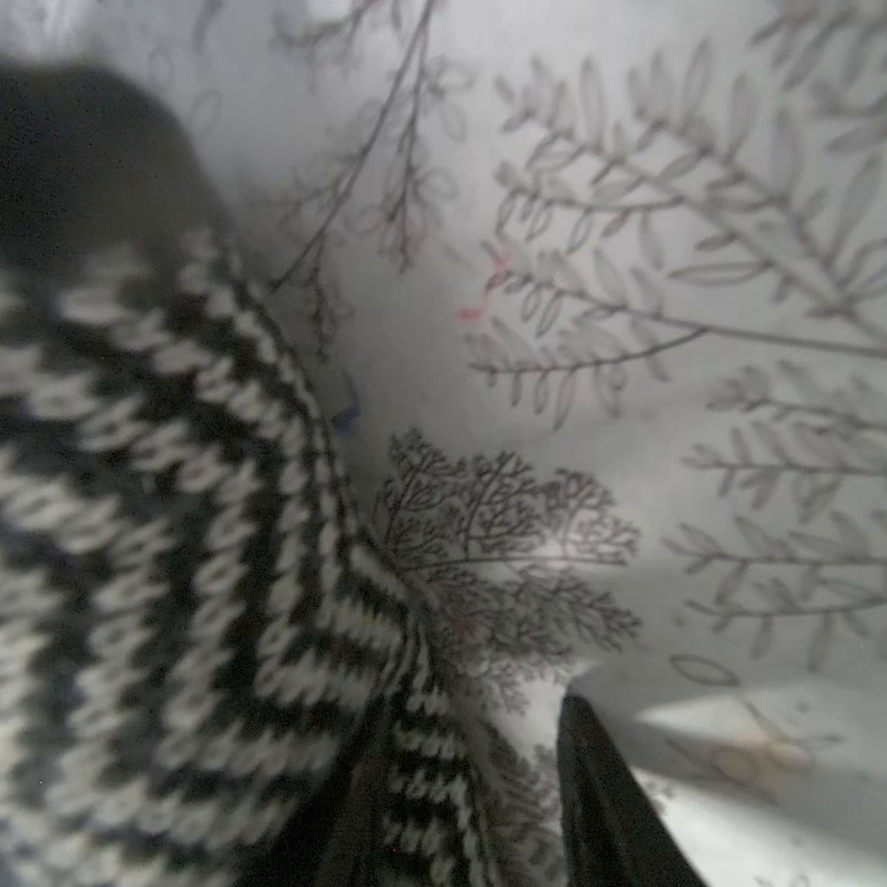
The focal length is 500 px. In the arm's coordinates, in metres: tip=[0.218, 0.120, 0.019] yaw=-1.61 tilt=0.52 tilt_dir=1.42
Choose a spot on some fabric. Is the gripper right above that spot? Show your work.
Fabric: pixel (772, 469)
Going straight down, the gripper lands at: (499, 687)
Error right in the picture ≈ 0.037 m
Error up in the picture ≈ 0.056 m
Picture right, in the arm's axes = (cos(yaw), sin(yaw)) = (cos(-1.61), sin(-1.61)) = (-0.039, -0.999)
Picture up, in the arm's axes = (-sin(yaw), cos(yaw)) = (0.999, -0.039)
Move = error right × picture right + error up × picture up = 0.037 × (-0.039, -0.999) + 0.056 × (0.999, -0.039) = (0.055, -0.039) m
New position = tip + move = (0.218, 0.120) + (0.055, -0.039) = (0.273, 0.081) m
Distance to move = √(0.055² + (-0.039)²) = 0.067 m
Lined up (within 0.02 m)? 0.067 ≥ 0.02, so no
